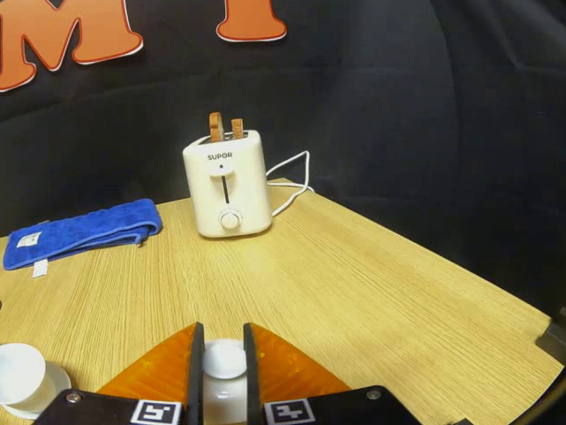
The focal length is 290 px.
Could you figure out which of the teacup lid at pixel (223, 361) and the blue towel at pixel (85, 232) is farther away? blue towel
From the camera's point of view, is the surface at (140, 102) or the cream toaster at pixel (226, 184) farther away? surface at (140, 102)
If I drew a straight line from the surface at (143, 220) to the cream toaster at pixel (226, 184), how long would it be, in mm? Number only. 222
Depth reading at the surface at (271, 88), in mm? Number only. 676
Tell me the distance from the camera to the surface at (1, 98). Answer in mm. Number only. 362
